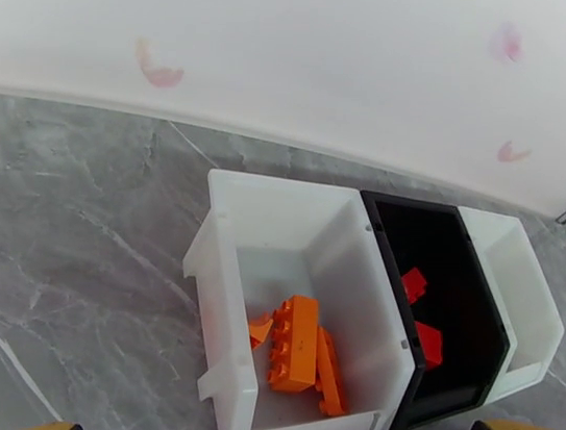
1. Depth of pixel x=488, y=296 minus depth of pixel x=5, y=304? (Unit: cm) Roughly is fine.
10 cm.
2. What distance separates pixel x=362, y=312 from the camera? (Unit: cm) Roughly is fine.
30 cm.
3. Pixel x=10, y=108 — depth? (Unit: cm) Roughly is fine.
32 cm.
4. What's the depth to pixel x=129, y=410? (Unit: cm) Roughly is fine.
24 cm.
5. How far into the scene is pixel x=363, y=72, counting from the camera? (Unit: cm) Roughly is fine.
42 cm.
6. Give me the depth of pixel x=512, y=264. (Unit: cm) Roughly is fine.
44 cm.
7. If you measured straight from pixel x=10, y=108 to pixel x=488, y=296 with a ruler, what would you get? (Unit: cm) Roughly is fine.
45 cm.
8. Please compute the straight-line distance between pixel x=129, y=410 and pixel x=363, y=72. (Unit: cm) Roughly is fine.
37 cm.
